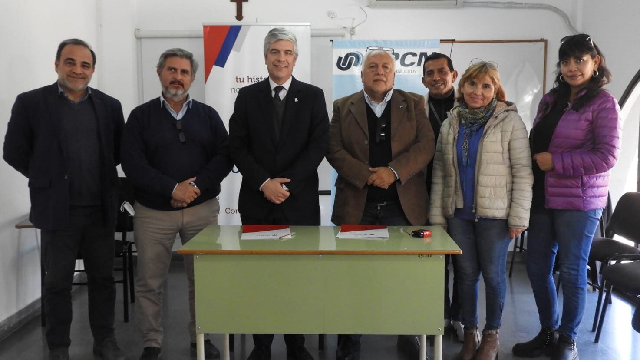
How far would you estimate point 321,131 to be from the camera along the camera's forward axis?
2.71 m

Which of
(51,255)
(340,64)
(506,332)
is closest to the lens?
(51,255)

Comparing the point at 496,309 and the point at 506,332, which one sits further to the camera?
the point at 506,332

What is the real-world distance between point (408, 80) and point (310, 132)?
7.62 feet

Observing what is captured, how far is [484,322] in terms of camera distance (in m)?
3.47

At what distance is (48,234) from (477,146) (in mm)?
2247

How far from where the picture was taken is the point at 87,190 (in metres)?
2.67

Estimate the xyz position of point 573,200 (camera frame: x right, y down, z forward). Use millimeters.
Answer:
(1263, 102, 2559)

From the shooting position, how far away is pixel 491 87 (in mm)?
2574

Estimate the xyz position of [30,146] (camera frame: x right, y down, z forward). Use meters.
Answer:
(-1.50, -0.17, 2.62)

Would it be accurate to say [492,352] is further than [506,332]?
No

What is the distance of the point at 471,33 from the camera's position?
16.8 ft

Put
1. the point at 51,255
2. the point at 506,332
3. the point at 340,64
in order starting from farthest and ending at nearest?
the point at 340,64
the point at 506,332
the point at 51,255

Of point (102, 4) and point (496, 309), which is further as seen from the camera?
point (102, 4)

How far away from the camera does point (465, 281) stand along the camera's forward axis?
272 centimetres

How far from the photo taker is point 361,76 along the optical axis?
2.81 metres

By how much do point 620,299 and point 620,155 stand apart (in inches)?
48.6

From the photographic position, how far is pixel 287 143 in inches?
105

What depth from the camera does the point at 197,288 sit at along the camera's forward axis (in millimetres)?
2320

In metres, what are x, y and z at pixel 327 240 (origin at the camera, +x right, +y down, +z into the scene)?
(0.04, 0.29, 2.40)

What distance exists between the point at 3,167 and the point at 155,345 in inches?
60.5

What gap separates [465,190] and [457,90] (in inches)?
21.2

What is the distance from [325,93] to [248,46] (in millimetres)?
902
